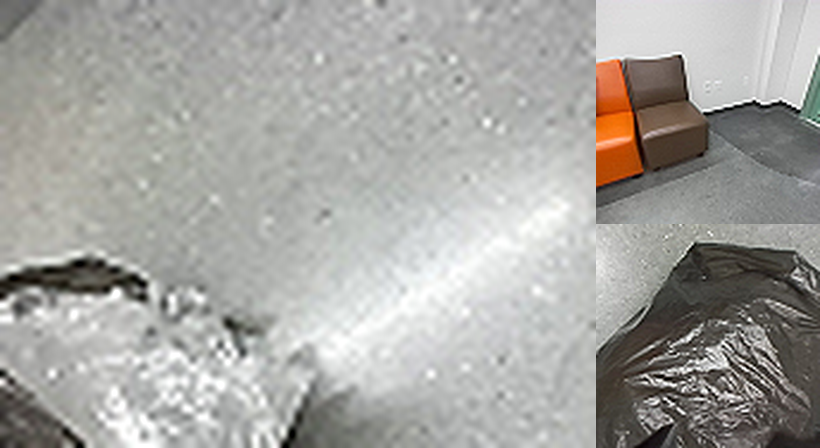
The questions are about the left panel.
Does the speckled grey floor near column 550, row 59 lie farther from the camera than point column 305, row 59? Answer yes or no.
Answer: No
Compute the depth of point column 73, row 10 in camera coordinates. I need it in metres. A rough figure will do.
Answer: 0.92 m
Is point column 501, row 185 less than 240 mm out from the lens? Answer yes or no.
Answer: No
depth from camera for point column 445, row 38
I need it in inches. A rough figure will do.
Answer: 21 in
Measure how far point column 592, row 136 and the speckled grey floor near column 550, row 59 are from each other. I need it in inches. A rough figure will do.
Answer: 3 in
